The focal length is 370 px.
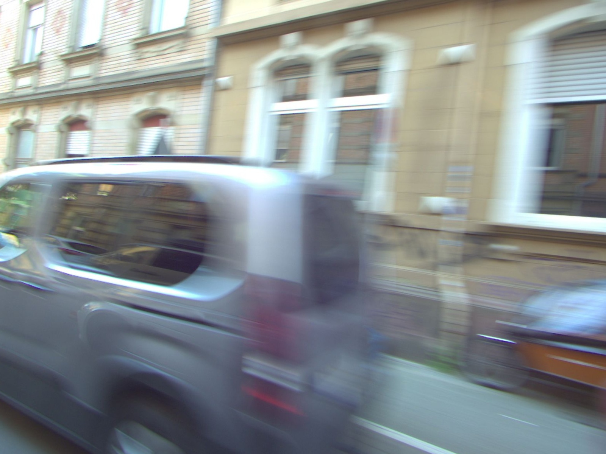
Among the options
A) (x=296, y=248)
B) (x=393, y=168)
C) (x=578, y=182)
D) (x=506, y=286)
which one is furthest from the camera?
(x=578, y=182)

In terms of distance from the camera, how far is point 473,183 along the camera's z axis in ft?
15.5

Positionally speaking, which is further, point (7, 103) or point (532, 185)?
point (7, 103)

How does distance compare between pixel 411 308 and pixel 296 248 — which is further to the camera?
pixel 411 308

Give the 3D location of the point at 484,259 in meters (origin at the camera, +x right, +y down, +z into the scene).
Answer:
(2.17, 0.38, 4.57)

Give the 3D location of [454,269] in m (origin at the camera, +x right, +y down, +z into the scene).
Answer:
(1.88, 0.51, 4.71)

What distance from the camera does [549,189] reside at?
902cm

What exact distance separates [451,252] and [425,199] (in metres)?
0.71

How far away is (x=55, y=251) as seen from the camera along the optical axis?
214cm

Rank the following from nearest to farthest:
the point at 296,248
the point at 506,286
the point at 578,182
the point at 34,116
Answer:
the point at 296,248
the point at 506,286
the point at 578,182
the point at 34,116

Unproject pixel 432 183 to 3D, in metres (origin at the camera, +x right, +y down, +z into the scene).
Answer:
(1.62, -0.52, 4.78)

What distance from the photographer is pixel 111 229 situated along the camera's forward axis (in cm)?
197

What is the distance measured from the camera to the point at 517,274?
14.5ft

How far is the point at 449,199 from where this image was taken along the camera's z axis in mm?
4668

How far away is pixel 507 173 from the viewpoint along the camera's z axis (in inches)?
179

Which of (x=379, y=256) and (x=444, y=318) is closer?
(x=379, y=256)

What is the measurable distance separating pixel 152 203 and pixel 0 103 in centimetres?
1236

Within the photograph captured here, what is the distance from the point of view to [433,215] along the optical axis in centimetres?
475

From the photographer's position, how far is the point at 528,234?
430cm

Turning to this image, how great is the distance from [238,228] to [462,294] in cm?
391

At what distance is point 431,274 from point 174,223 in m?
3.65

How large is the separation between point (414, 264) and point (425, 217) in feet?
1.91

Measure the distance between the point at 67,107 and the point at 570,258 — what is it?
10.6 metres
